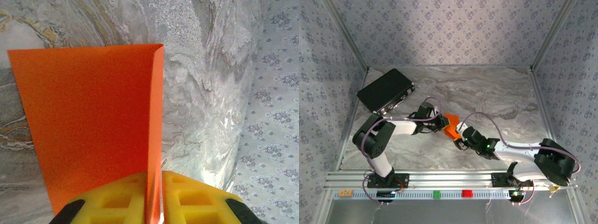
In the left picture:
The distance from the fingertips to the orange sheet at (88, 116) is 0.045 m.
